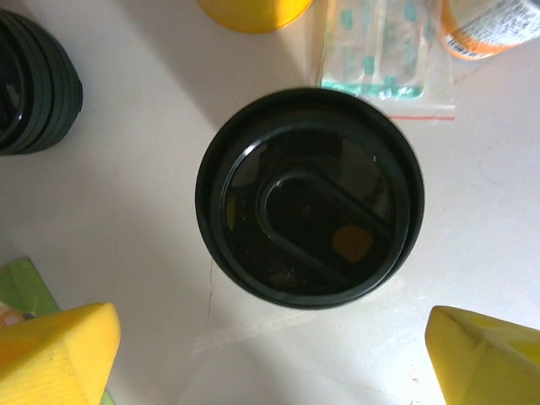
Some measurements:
How far must I translate sideways so my jaws align with the black lid at 310,193, in m? Answer: The left-right offset of the black lid at 310,193 with respect to the end effector is 0.013 metres to the right.
